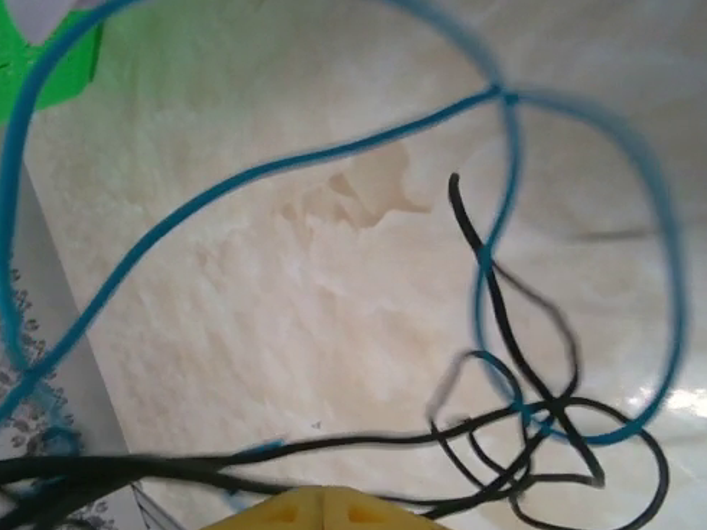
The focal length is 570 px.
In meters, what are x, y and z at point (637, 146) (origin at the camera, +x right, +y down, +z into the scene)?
(0.058, -0.024, 0.120)

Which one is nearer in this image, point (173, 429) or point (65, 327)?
point (173, 429)

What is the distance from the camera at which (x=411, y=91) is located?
0.525 feet

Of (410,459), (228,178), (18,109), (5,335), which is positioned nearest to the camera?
(410,459)

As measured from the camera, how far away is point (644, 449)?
138 millimetres

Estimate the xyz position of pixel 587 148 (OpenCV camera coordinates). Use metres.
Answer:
(0.051, -0.025, 0.128)

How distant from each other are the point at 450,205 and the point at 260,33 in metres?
0.099

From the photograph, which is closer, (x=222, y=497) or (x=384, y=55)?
(x=384, y=55)

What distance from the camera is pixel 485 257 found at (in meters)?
0.158

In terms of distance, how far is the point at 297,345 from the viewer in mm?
251

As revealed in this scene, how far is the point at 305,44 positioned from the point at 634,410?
14.4 centimetres

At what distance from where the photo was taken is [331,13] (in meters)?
0.175

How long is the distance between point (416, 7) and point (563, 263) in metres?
0.075

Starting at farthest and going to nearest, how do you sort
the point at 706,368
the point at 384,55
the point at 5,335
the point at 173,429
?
the point at 5,335 > the point at 173,429 > the point at 384,55 > the point at 706,368

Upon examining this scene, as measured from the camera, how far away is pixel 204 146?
261 mm

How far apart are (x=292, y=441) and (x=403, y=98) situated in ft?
0.617

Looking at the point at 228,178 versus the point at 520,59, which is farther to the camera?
the point at 228,178

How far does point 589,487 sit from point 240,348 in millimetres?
193

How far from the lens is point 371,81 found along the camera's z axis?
0.560 ft

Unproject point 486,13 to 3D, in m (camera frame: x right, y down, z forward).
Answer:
(0.031, -0.058, 0.137)

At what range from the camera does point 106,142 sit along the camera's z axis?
363 mm

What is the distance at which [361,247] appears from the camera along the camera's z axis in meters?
0.197

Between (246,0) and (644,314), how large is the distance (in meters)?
0.165
